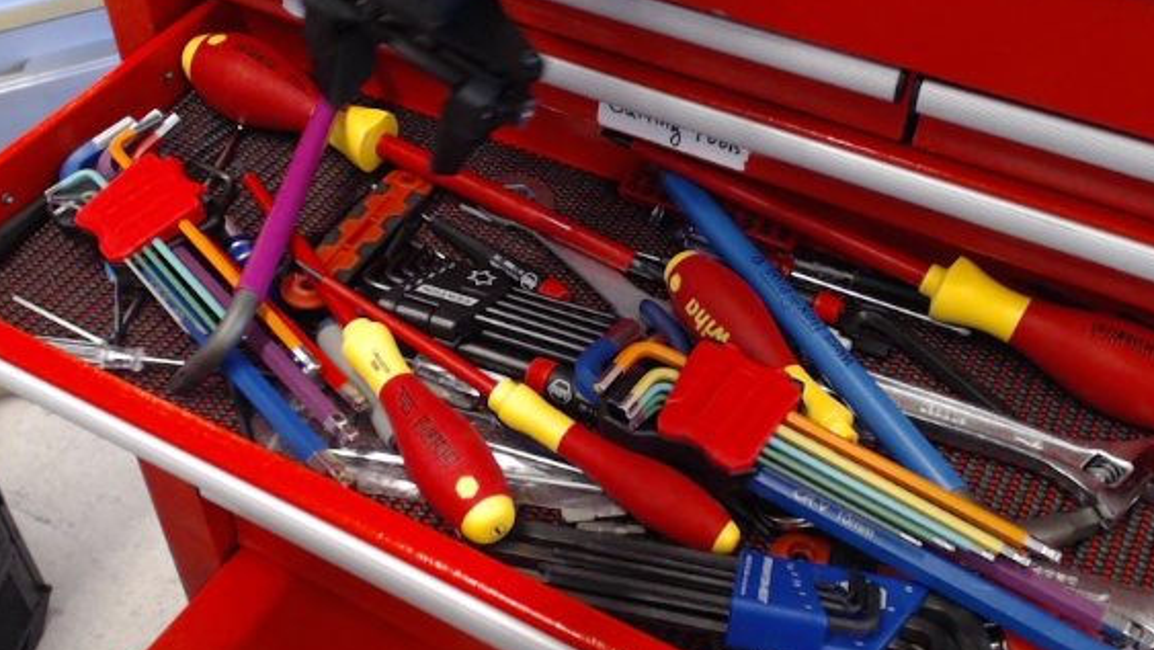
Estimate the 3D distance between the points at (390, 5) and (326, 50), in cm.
4.1
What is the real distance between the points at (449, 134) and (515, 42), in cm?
4.3
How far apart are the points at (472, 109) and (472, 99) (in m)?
0.004
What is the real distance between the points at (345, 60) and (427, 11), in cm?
6.3
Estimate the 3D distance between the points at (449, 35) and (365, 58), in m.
0.071
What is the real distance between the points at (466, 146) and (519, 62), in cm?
4.2
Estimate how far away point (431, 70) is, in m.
0.441
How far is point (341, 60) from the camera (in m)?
0.459
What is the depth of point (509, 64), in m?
0.416
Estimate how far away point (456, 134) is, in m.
0.443
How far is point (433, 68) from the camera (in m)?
0.439
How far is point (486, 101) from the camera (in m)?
0.426
